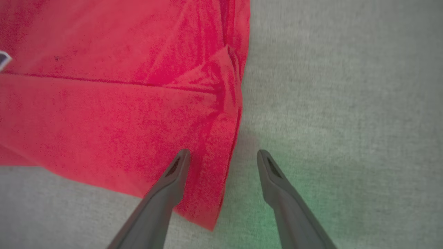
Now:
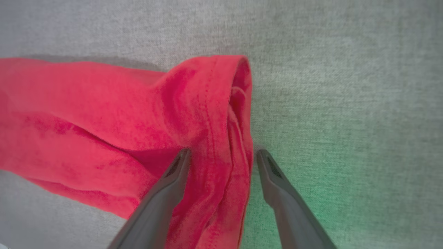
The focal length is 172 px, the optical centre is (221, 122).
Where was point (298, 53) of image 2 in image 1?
[288, 134]
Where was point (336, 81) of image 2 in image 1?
[315, 160]
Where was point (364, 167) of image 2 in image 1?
[336, 231]
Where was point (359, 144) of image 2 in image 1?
[332, 211]
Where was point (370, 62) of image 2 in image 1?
[339, 148]
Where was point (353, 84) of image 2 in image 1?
[327, 163]
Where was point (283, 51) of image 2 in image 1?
[277, 131]
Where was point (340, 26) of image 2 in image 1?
[318, 119]
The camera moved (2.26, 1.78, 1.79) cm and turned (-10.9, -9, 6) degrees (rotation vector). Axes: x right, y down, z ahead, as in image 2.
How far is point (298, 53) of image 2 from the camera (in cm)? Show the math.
In image 1: (288, 134)
Lens distortion: small
Without the rotation = (288, 134) rotated by (10.9, 9, -6) degrees = (321, 92)
Parallax in y = 92 - 53 = 39 px
Pixels from centre = 92 - 122 = -30 px
Depth = (focal length × move down - pixels from centre × move ahead) / parallax = (172 × 1.78 - (-30) × 1.79) / 39 = (306.16 - (-53.7)) / 39 = 359.86 / 39 = 9.2 cm
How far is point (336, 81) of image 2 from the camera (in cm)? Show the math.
In image 1: (315, 160)
Lens distortion: small
Without the rotation = (315, 160) rotated by (10.9, 9, -6) degrees = (354, 117)
Parallax in y = 117 - 81 = 36 px
Pixels from centre = 117 - 122 = -5 px
Depth = (focal length × move down - pixels from centre × move ahead) / parallax = (172 × 1.78 - (-5) × 1.79) / 36 = (306.16 - (-8.95)) / 36 = 315.11 / 36 = 8.8 cm
